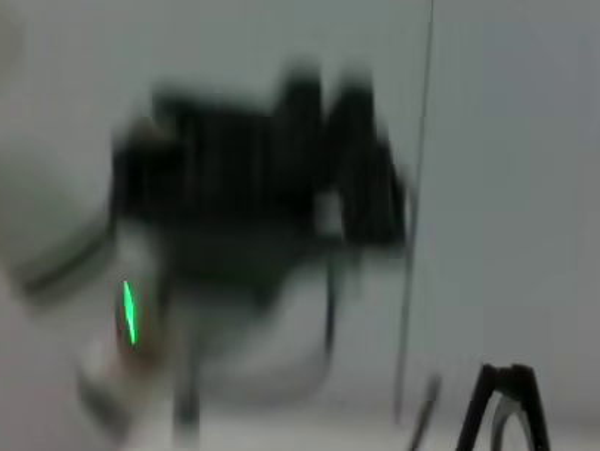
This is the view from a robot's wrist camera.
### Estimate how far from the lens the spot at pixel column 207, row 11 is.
About 76.8 centimetres

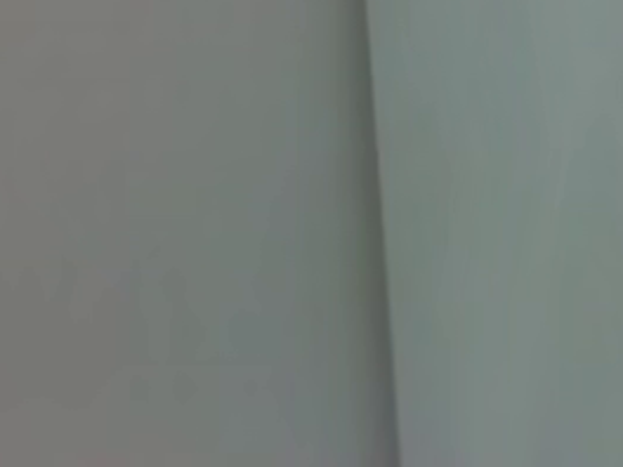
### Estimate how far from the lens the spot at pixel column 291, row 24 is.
About 93.5 centimetres

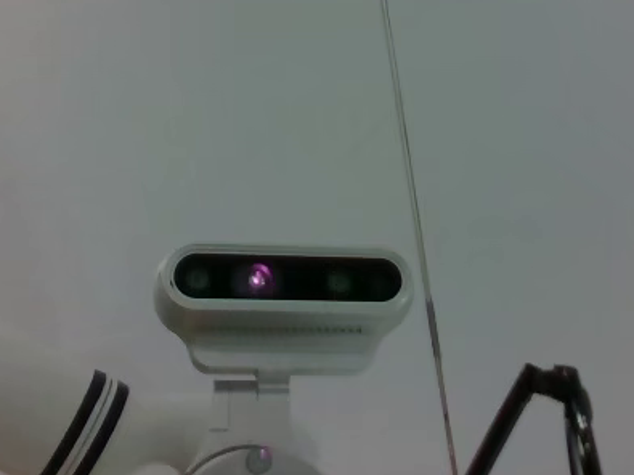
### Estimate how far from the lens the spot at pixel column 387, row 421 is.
About 81.3 centimetres

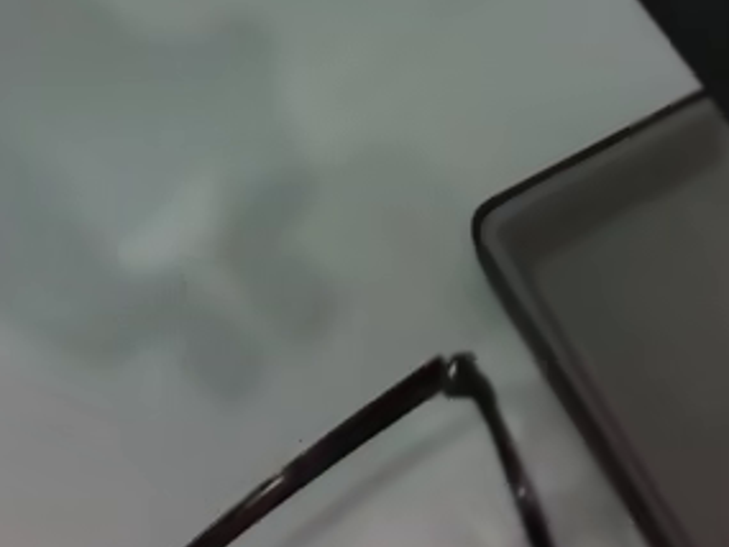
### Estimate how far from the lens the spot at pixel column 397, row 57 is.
About 38.4 centimetres

